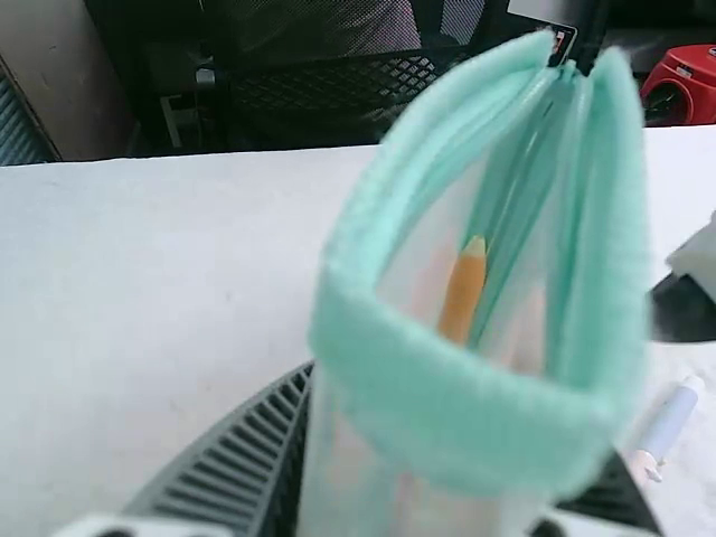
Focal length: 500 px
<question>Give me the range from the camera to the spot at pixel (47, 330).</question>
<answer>From the viewpoint of this photo, the spot at pixel (47, 330) is 32.1 cm away.</answer>
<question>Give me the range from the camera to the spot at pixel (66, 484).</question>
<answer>From the viewpoint of this photo, the spot at pixel (66, 484) is 24.9 cm away.</answer>
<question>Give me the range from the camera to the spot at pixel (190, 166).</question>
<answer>From the viewpoint of this photo, the spot at pixel (190, 166) is 45.5 cm away.</answer>
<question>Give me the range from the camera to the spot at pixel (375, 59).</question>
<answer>From the viewpoint of this photo, the spot at pixel (375, 59) is 70.2 cm away.</answer>
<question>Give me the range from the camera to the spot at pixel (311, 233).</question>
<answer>From the viewpoint of this photo, the spot at pixel (311, 233) is 39.3 cm away.</answer>
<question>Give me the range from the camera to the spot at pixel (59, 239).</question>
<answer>From the viewpoint of this photo, the spot at pixel (59, 239) is 38.3 cm away.</answer>
